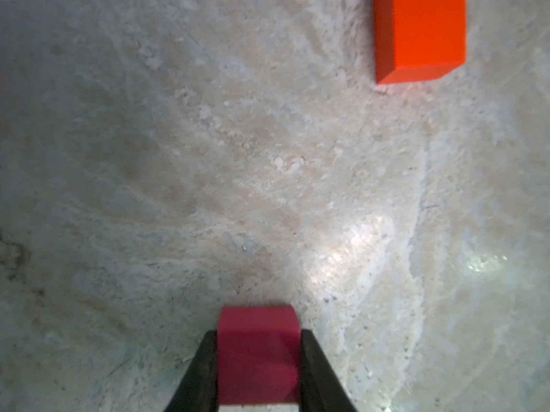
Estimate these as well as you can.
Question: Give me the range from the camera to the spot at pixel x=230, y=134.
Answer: 8.9 cm

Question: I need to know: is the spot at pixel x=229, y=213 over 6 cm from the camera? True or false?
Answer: True

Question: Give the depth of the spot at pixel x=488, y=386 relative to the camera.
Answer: 11.1 cm

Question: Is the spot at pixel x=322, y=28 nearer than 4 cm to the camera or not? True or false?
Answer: False

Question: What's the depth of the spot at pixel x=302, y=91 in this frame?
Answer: 9.1 cm

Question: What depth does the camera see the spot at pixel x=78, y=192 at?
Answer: 8.5 cm

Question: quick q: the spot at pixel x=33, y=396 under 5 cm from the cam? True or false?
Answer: False

